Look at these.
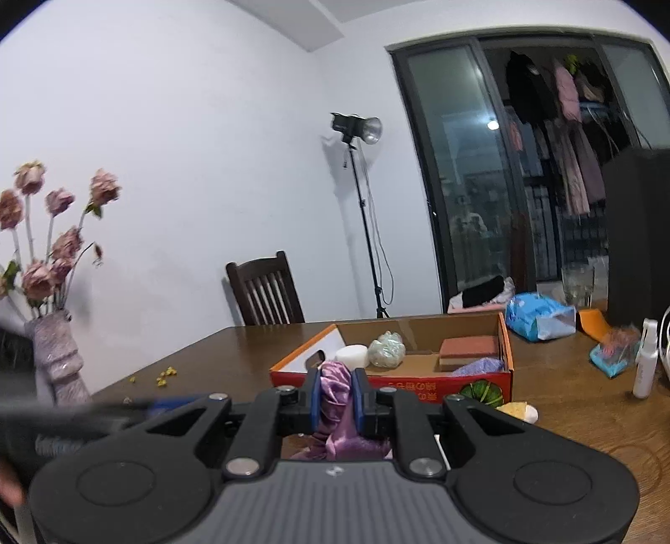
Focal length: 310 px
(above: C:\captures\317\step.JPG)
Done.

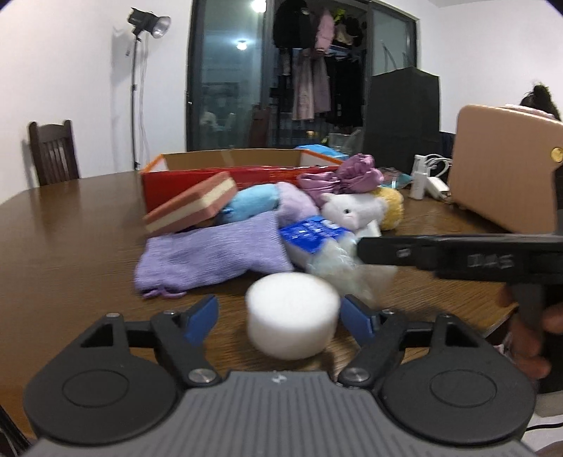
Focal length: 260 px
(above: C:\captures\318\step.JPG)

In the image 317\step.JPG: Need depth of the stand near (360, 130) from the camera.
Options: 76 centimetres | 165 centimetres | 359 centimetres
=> 165 centimetres
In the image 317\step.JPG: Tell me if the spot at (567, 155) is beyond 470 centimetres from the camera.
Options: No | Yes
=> No
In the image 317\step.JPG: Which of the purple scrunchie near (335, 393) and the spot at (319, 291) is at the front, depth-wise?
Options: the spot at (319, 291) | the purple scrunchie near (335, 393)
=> the purple scrunchie near (335, 393)
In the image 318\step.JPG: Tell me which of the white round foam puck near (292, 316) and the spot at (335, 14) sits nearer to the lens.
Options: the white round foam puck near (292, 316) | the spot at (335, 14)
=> the white round foam puck near (292, 316)
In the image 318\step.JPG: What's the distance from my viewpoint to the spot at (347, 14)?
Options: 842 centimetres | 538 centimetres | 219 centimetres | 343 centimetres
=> 219 centimetres
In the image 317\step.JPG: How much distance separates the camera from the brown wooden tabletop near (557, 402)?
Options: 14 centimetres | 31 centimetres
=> 31 centimetres
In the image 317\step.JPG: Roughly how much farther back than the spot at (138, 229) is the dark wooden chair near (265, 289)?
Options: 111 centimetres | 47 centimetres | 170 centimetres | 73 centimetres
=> 47 centimetres
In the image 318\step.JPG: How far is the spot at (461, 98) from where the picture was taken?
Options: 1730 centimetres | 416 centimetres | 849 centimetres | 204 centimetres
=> 204 centimetres
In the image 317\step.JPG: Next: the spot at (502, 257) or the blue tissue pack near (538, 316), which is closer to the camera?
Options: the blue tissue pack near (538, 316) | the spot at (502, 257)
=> the blue tissue pack near (538, 316)
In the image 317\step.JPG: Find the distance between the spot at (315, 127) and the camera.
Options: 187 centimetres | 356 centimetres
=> 187 centimetres
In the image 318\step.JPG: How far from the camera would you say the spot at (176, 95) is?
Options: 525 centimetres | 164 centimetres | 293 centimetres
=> 164 centimetres
